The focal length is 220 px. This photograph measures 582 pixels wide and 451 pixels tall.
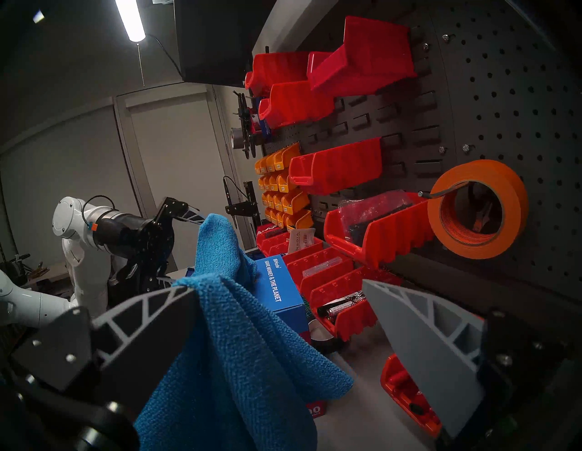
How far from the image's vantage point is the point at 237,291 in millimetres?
105

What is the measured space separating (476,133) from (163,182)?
265.4 centimetres

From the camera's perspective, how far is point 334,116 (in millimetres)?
510

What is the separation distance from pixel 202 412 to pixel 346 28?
0.376 metres

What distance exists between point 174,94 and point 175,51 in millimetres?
543

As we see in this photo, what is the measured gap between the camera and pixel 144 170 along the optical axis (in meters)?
2.241

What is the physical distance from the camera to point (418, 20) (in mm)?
248

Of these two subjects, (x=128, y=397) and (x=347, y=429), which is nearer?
(x=128, y=397)

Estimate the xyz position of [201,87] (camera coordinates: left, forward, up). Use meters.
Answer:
(0.941, 2.256, 1.494)

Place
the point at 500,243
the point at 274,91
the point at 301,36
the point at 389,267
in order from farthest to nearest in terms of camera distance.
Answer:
the point at 301,36
the point at 389,267
the point at 274,91
the point at 500,243

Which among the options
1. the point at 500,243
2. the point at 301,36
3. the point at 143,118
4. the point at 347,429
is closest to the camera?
the point at 500,243

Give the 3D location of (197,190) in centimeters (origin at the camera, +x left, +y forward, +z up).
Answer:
(102.0, 247.9, 37.9)

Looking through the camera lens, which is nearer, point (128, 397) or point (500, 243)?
point (128, 397)

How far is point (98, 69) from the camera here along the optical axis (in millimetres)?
1847

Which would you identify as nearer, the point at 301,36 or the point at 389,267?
the point at 389,267

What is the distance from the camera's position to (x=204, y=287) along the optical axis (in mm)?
96

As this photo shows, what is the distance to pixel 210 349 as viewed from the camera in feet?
0.325

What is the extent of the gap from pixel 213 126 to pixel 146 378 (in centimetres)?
274.2

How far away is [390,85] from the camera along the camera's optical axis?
341mm

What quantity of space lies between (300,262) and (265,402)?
1.674 ft

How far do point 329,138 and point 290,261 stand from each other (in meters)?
0.359

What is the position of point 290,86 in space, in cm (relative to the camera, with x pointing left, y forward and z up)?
(-0.8, 43.5, 28.2)

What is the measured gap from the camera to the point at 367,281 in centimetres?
10.5
